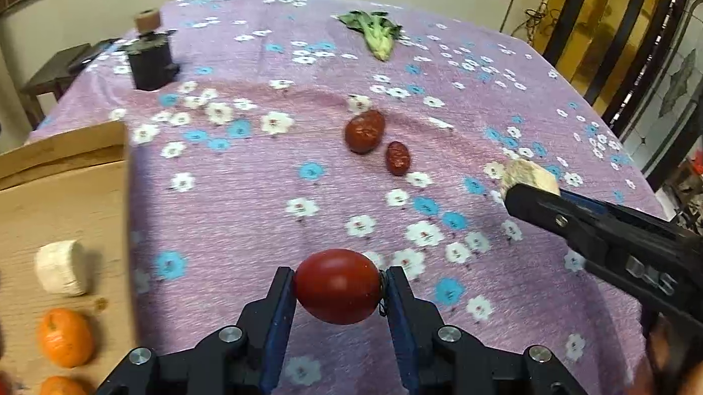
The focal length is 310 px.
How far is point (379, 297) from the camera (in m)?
0.114
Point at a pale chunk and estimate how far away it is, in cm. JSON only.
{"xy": [528, 175], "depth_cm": 15.2}
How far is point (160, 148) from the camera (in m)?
0.243
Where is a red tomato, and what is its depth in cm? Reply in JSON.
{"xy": [338, 286], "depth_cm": 10.5}
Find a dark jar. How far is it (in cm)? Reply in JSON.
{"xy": [151, 60], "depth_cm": 27.8}
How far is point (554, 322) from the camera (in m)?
0.181
